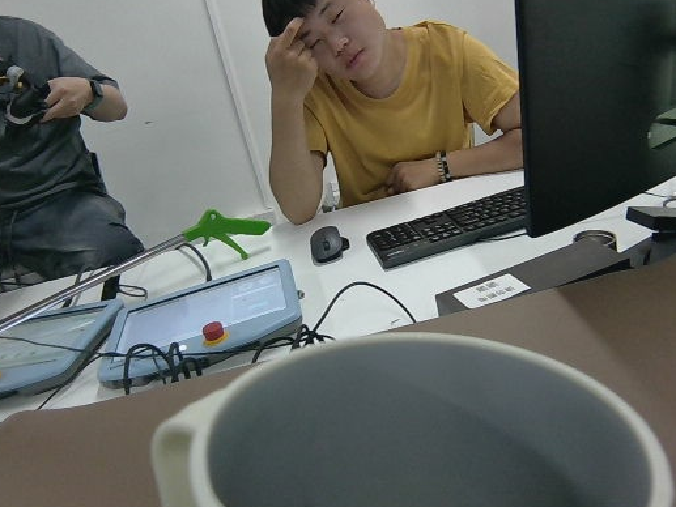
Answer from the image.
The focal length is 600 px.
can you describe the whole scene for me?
a person in a yellow t-shirt sits at a white desk, leaning their head on one hand, with a keyboard, a mouse and a monitor nearby. two blue-grey tablet-like devices with cables lie on the desk, along with a grabber stick that has a green end. a big pale cup is up close at the front, and another person in dark clothes is off to the left holding something.
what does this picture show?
it shows a desk with computer gear and control devices, a person leaning on it, another person at the left and a large cup close to the camera.
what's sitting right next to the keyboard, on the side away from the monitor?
a black computer mouse is next to the keyboard.
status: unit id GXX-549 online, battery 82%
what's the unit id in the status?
GXX-549
If I'm looking through this camera, how far away is point (595, 79) (m)?
0.63 m.
distance from the keyboard seen at (454, 224) to the grey shirt seen at (37, 162) (m)?
1.11 m.
